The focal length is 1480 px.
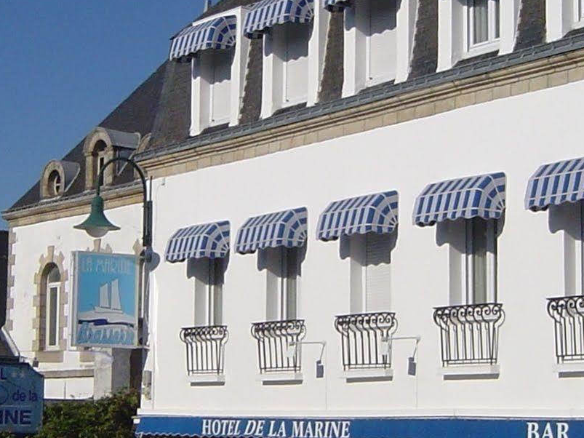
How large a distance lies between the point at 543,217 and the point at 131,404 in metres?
12.8

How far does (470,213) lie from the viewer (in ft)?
59.5

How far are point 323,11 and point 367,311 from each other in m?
4.58

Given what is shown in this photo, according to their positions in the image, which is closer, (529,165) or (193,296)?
(529,165)

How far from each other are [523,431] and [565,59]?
4.45 meters

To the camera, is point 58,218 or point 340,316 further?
point 58,218

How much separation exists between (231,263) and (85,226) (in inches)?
92.1

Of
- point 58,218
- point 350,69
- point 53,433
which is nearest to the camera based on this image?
point 350,69

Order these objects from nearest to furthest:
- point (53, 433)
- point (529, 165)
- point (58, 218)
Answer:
point (529, 165) → point (53, 433) → point (58, 218)

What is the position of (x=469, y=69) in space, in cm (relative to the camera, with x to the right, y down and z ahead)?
(226, -190, 1884)

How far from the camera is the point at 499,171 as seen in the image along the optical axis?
60.5ft

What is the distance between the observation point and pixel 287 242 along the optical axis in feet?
70.2

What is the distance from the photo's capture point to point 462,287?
63.2 ft

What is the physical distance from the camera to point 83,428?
92.2ft

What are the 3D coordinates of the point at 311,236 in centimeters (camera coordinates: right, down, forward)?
(29, 26, 2161)

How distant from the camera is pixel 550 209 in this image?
698 inches

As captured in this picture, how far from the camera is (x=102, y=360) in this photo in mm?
30336

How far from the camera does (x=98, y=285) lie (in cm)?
2449

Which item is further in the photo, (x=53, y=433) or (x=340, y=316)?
(x=53, y=433)

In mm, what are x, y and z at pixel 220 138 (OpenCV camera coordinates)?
(-1119, -1261, 23213)

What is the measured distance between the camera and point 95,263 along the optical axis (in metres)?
24.5

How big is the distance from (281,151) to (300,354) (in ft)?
10.1

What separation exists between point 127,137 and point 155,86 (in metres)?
2.81
